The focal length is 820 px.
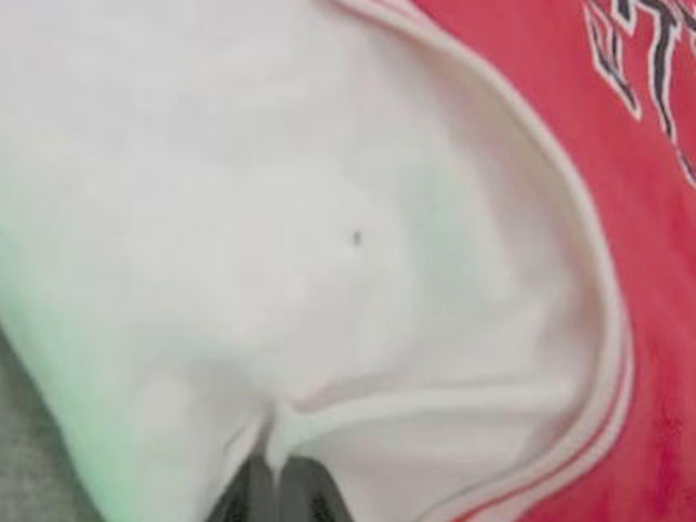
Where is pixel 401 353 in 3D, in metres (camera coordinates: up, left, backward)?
(-0.013, -0.007, -0.115)

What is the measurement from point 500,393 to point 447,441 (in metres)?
0.012

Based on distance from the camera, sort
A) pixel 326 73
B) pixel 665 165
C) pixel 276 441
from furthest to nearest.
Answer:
pixel 665 165
pixel 326 73
pixel 276 441

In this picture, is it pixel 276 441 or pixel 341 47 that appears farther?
pixel 341 47

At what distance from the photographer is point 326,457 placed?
101 millimetres

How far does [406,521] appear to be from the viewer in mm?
107

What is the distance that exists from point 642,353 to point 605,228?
28 mm

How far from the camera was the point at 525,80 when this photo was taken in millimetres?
165

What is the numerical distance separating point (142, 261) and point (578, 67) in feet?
0.421

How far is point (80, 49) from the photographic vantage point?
0.097m

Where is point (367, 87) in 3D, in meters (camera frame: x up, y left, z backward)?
(0.026, -0.003, -0.127)

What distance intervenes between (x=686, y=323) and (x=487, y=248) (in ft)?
0.237

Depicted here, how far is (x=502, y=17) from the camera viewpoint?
16.6cm

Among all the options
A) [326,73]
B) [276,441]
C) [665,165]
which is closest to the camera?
[276,441]

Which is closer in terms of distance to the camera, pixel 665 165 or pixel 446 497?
pixel 446 497

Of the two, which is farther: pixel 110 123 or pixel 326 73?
pixel 326 73

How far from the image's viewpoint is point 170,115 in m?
0.103

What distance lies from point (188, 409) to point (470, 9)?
0.099 m

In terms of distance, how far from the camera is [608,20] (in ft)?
0.705

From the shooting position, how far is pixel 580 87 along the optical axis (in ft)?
0.613

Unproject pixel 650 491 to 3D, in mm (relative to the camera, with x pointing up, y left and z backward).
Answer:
(-40, -53, -145)

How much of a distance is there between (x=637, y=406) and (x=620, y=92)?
8.8 centimetres

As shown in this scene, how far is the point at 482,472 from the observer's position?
0.382 feet
